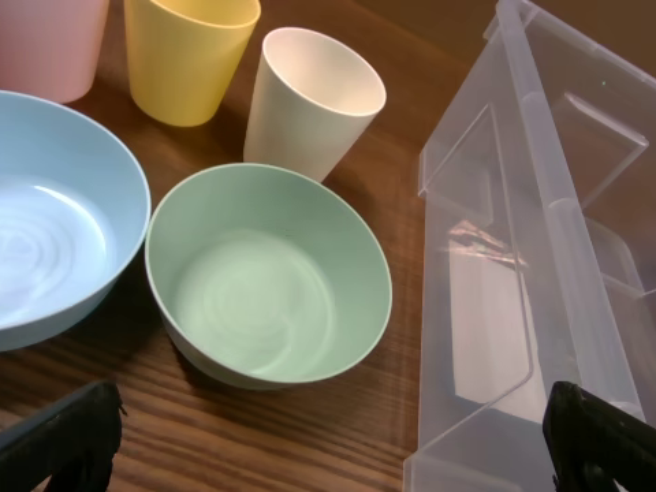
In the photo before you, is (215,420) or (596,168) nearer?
(215,420)

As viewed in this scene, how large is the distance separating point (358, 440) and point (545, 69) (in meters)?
0.307

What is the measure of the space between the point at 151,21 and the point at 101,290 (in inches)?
5.88

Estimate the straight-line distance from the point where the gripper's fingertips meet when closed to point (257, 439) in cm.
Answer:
12.4

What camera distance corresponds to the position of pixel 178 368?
206 mm

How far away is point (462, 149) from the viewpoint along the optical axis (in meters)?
0.301

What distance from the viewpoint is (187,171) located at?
0.908ft

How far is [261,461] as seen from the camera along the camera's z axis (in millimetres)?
197

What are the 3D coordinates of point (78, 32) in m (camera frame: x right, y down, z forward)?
(-0.131, -0.113, 0.235)

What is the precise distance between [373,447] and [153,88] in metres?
0.240

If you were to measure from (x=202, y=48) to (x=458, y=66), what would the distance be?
390 millimetres

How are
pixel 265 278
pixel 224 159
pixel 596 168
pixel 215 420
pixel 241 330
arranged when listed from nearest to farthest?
1. pixel 215 420
2. pixel 241 330
3. pixel 265 278
4. pixel 224 159
5. pixel 596 168

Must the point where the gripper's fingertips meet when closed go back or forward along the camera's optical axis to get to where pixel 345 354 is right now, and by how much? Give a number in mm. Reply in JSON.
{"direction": "forward", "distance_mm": 121}

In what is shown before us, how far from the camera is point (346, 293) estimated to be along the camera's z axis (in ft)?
0.815

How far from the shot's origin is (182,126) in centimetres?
29.6

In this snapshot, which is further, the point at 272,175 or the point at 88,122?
the point at 272,175

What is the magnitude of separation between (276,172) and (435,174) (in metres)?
0.144

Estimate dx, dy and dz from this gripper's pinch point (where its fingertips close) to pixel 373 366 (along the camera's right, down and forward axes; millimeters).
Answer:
(24, 34, 152)

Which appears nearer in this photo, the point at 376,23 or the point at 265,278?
the point at 265,278

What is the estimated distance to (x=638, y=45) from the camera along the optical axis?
1.762 feet

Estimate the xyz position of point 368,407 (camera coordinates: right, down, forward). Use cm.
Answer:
(2.1, 8.5, 23.2)

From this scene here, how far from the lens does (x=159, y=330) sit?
0.213 metres

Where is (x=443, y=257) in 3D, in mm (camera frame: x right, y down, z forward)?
(74, 8, 282)

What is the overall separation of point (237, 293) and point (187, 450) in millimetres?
80

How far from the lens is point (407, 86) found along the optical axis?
0.456 m

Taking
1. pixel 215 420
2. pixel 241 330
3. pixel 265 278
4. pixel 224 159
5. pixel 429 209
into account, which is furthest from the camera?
pixel 429 209

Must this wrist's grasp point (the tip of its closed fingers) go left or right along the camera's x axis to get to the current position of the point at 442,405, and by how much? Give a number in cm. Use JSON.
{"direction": "right", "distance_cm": 5.7}
